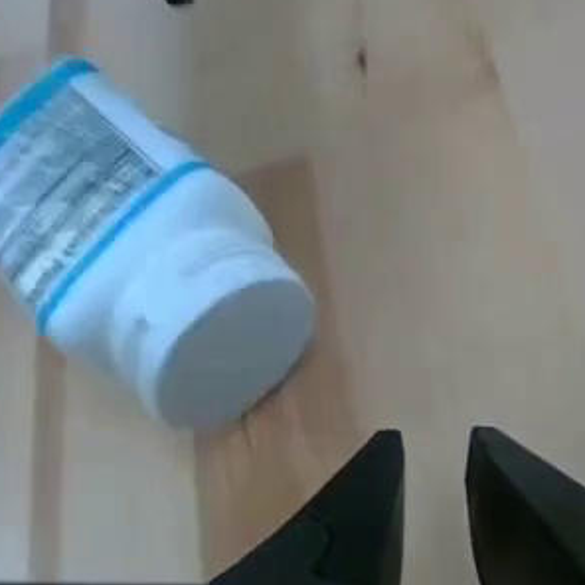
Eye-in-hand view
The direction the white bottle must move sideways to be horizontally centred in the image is right.
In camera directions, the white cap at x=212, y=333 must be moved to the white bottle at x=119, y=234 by 1.8 centimetres to the left, 1.9 centimetres up and 0.1 centimetres forward.
